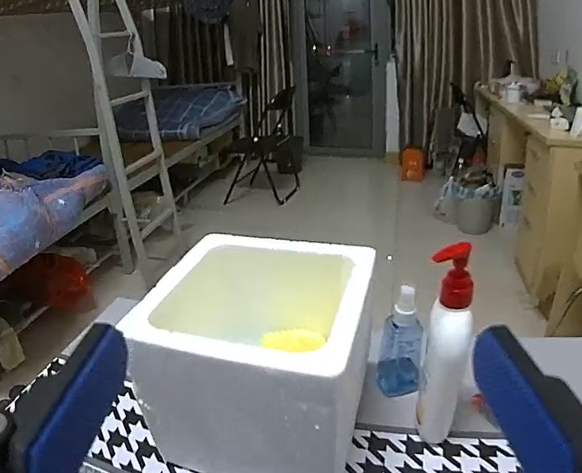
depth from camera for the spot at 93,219 245.2 cm
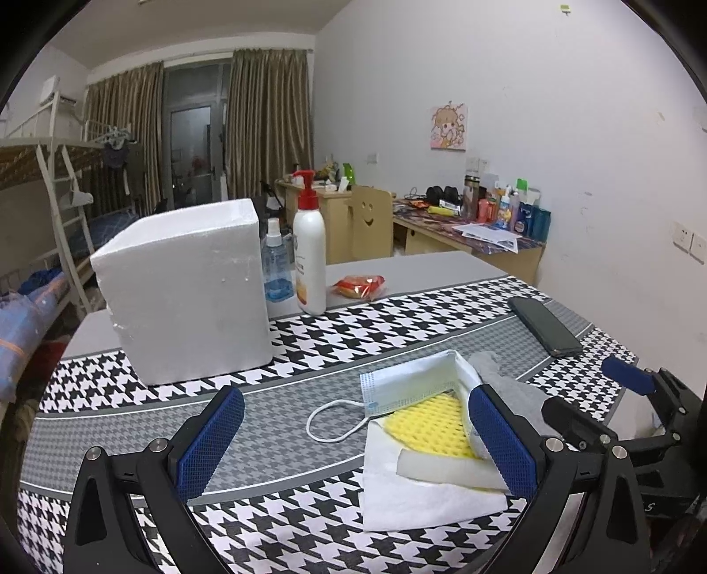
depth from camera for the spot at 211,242 20.3 cm
